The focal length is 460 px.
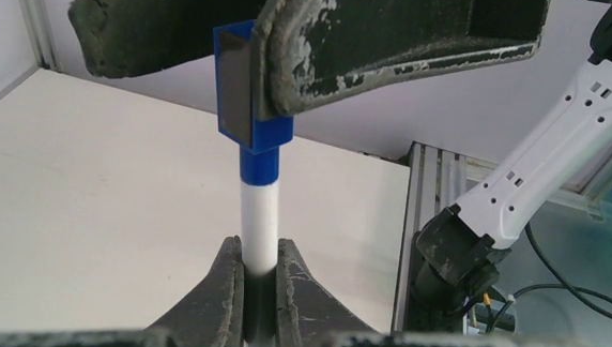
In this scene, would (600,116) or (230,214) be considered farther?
(230,214)

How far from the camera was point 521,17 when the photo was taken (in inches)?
4.35

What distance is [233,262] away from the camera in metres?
0.114

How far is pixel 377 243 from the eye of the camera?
26.09 inches

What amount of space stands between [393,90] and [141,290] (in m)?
0.507

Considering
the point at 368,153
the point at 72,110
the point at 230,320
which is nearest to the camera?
the point at 230,320

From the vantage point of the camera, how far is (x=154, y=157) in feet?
2.351

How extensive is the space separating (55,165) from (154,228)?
202 millimetres

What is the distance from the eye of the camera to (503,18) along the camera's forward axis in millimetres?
111

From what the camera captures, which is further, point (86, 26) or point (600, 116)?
point (600, 116)

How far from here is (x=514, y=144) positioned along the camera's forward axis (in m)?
0.804

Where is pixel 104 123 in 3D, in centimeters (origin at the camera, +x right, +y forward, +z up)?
(-34.3, 75.7, 8.4)

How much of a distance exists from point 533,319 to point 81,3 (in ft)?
2.167

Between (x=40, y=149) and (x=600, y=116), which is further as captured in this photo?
(x=40, y=149)

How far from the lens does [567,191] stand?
31.79 inches

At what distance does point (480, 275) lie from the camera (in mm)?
509

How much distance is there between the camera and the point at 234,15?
0.377 ft

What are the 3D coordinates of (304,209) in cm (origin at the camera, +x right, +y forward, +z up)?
(-0.4, 68.7, -5.4)

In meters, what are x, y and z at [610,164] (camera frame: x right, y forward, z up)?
(0.478, 0.765, 0.013)

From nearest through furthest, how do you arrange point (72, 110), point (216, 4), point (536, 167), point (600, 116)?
point (216, 4) → point (600, 116) → point (536, 167) → point (72, 110)

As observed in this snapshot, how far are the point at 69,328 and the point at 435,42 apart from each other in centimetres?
53.4

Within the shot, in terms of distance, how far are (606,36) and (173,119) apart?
612 mm
